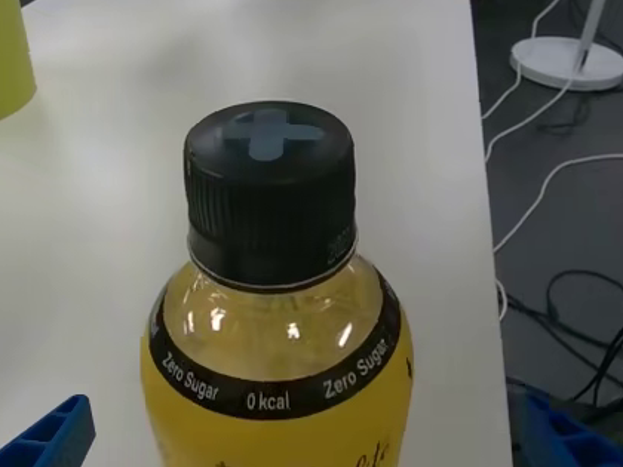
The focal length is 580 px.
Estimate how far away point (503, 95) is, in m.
2.211
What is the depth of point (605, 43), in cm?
258.8
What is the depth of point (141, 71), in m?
0.625
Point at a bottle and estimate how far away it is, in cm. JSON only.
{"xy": [273, 435], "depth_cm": 10.9}
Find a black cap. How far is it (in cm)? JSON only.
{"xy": [270, 184], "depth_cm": 9.1}
